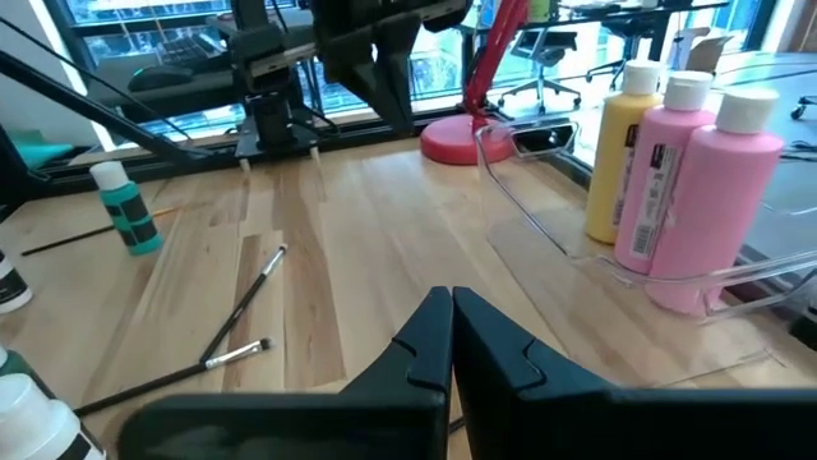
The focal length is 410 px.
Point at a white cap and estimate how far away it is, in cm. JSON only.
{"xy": [747, 104], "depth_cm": 24.5}
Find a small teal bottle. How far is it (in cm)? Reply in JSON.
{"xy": [120, 196], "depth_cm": 41.8}
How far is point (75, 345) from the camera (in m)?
0.339
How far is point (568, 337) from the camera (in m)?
0.313
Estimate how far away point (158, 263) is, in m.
0.432
